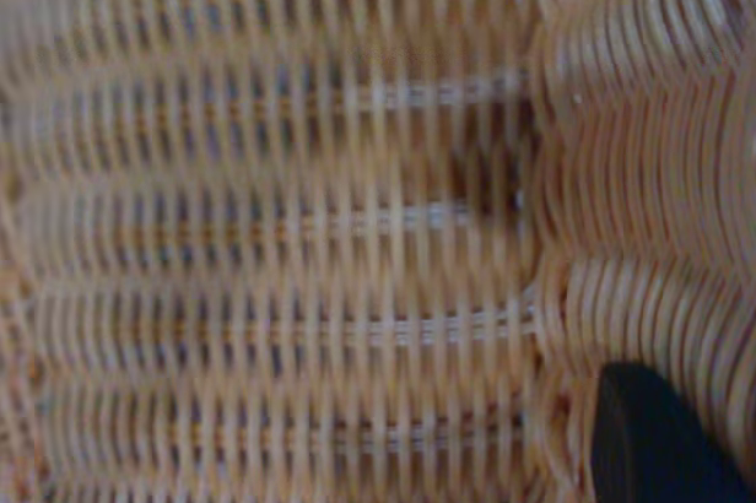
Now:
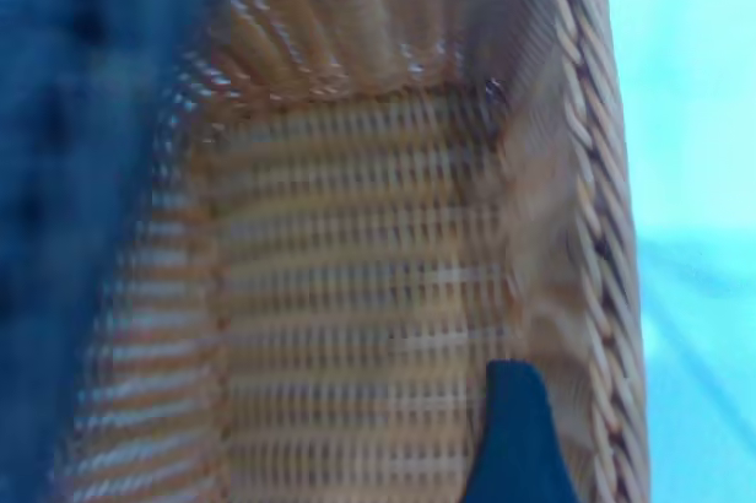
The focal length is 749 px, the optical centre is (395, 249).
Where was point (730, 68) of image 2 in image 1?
out of view
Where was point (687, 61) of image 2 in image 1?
out of view
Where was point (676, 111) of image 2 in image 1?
out of view
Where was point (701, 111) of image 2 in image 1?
out of view
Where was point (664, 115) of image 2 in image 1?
out of view
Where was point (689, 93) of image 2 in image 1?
out of view
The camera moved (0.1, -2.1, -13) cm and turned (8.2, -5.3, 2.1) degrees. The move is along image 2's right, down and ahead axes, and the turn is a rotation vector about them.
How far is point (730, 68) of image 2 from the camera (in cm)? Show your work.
In image 1: out of view, so can't triangulate
Depth by eye ≈ 28.0 cm
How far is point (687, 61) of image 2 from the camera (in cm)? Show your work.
In image 1: out of view, so can't triangulate
Depth by eye ≈ 28.3 cm
